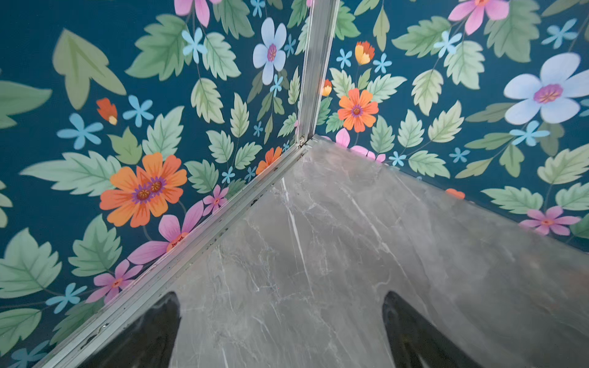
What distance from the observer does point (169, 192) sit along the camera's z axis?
0.283 meters

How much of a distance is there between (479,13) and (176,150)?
461 mm

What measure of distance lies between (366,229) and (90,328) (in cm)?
37.5

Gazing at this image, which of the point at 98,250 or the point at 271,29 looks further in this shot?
the point at 271,29

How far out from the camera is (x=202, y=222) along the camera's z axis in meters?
0.357

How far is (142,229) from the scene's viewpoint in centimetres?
27.1

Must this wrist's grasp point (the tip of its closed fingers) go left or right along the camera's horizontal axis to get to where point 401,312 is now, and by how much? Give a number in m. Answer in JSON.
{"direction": "right", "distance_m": 0.045}

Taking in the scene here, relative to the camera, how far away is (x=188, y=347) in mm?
217

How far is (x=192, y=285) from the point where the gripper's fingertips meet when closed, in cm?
21.6

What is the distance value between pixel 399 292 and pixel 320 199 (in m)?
0.174

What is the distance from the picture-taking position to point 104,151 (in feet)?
0.664

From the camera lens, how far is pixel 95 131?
19.0 cm

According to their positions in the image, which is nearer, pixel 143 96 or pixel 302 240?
pixel 143 96

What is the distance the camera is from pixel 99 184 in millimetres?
210

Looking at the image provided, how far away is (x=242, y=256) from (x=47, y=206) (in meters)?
0.203

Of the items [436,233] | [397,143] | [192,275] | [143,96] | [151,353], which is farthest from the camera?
[397,143]

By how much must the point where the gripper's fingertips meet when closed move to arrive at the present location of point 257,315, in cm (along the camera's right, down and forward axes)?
(-3.3, 9.5, 14.9)

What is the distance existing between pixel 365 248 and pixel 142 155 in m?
0.320

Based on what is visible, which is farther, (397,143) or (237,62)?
(397,143)

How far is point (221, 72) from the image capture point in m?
0.277

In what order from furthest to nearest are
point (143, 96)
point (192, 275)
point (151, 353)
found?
point (192, 275) > point (143, 96) > point (151, 353)

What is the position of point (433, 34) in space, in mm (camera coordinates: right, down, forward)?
(240, -228, 329)

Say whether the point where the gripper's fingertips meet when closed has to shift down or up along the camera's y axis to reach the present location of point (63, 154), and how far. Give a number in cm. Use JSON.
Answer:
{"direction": "up", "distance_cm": 7.6}

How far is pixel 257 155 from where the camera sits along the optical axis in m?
0.424

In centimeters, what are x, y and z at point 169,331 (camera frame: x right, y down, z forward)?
(-4.9, 5.8, 8.6)

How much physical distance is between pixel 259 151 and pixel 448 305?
0.373 metres

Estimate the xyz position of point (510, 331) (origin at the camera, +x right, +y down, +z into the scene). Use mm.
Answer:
(275, 166, 249)
